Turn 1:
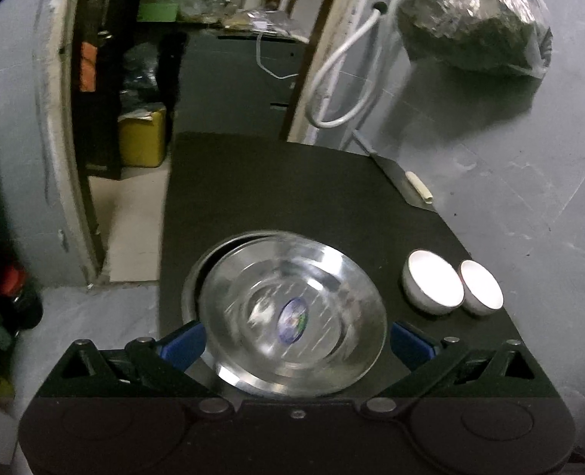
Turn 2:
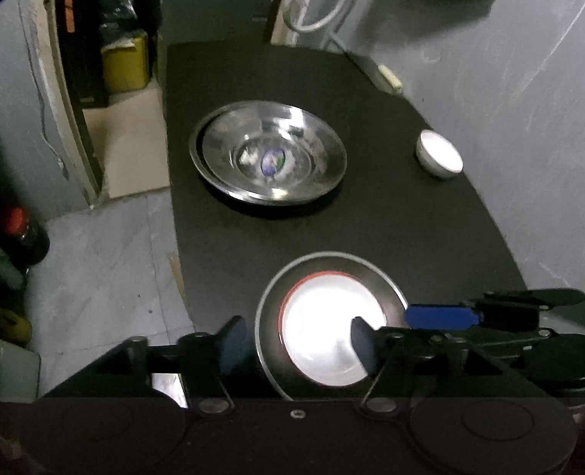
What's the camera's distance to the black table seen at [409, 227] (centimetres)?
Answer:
The black table seen at [409, 227] sits about 33.3 centimeters away.
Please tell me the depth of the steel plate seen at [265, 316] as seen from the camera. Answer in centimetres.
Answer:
It's 18.7 centimeters away.
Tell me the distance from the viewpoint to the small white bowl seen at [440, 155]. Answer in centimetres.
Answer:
Depth: 39.5 centimeters.
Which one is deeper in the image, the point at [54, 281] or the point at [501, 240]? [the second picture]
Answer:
The point at [54, 281] is further away.
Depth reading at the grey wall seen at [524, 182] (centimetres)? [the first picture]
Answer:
Roughly 33.3 centimeters.
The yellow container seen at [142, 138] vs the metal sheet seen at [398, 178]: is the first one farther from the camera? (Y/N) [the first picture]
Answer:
Y
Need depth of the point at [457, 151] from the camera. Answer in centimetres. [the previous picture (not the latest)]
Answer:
The point at [457, 151] sits about 46.0 centimeters away.
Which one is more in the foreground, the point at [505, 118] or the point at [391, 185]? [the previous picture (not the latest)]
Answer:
That would be the point at [505, 118].
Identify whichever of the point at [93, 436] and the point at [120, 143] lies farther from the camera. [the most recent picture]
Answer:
The point at [120, 143] is the more distant one.
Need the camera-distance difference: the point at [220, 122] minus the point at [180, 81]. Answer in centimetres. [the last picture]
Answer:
Close to -7.1 centimeters.
